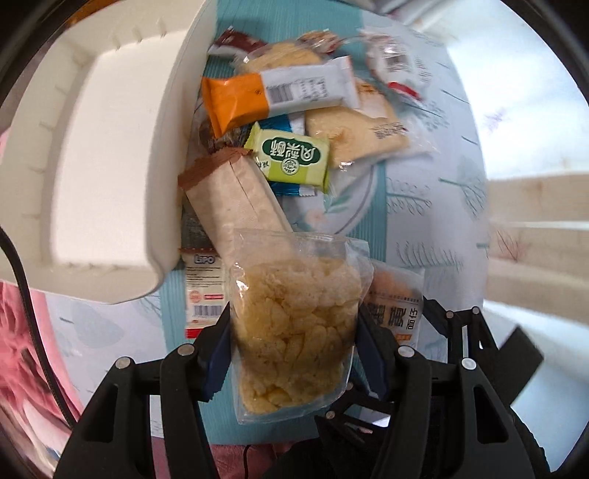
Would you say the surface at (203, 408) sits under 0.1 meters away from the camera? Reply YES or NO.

NO

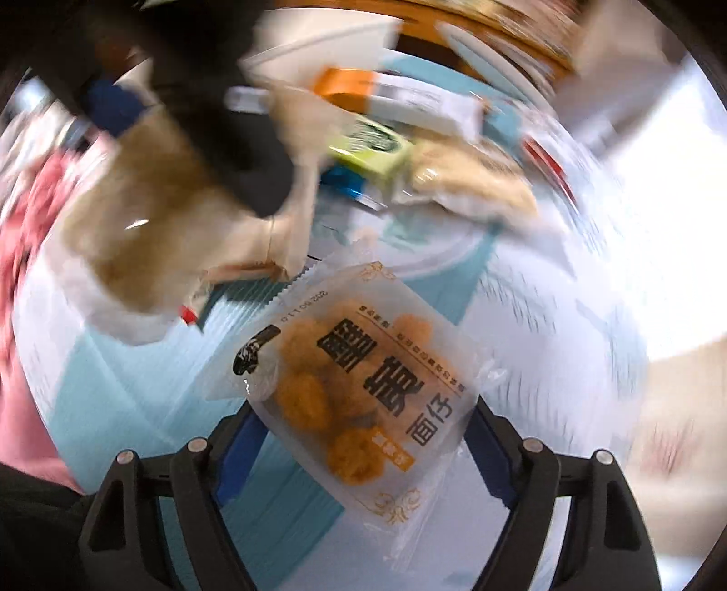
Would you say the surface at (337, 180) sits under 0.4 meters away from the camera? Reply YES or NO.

YES

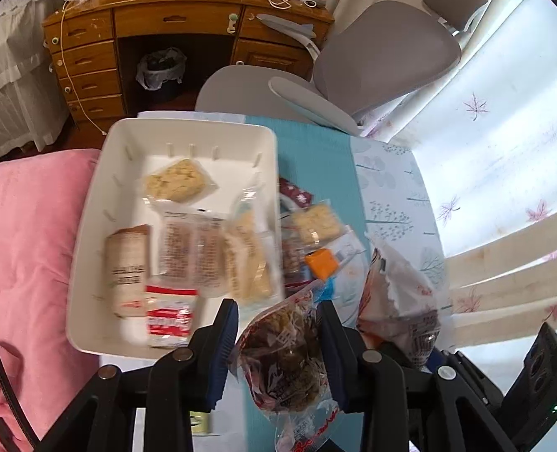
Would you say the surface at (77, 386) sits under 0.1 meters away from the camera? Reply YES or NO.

NO

